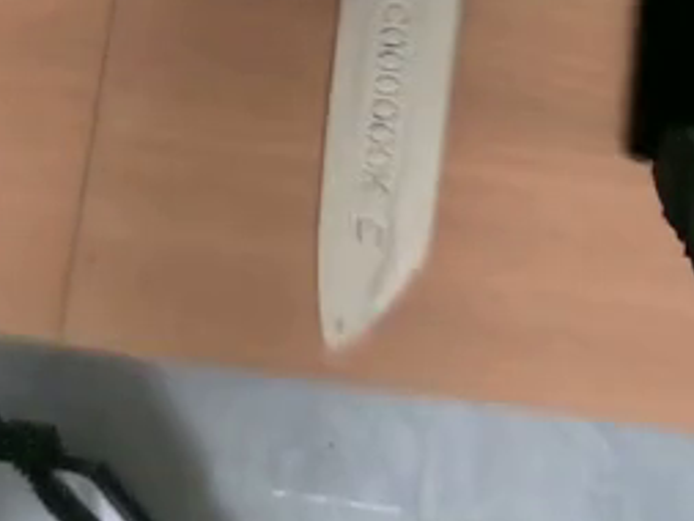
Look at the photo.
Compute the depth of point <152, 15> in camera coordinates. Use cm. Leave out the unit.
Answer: 34.0
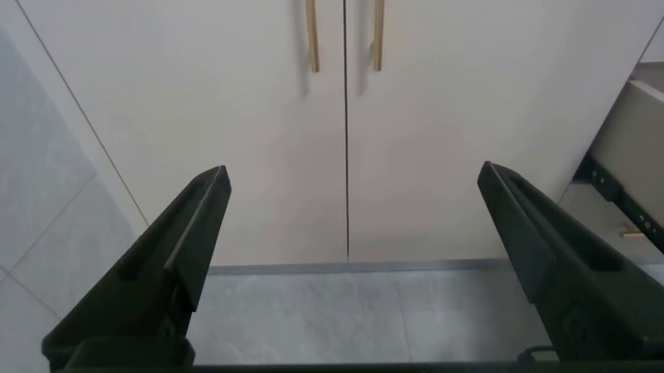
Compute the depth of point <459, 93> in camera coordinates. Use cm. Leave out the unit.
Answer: 49.2
